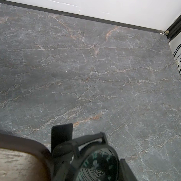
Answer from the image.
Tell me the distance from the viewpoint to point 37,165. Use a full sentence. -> In this image, the depth of point 37,165 is roughly 3.8 inches.
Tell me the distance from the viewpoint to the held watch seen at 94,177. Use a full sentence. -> In this image, the depth of the held watch seen at 94,177 is roughly 3.1 inches.
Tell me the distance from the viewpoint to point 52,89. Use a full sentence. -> In this image, the depth of point 52,89 is roughly 11.1 inches.
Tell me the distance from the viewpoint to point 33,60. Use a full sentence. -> In this image, the depth of point 33,60 is roughly 11.6 inches.
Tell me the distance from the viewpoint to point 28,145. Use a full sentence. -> In this image, the depth of point 28,145 is roughly 3.9 inches.
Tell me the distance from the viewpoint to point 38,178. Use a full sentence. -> In this image, the depth of point 38,178 is roughly 3.7 inches.
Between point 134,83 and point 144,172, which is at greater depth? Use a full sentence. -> Of point 134,83 and point 144,172, the one sitting further away is point 134,83.
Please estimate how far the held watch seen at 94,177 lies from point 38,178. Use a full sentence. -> The segment joining the held watch seen at 94,177 and point 38,178 has a length of 1.8 inches.
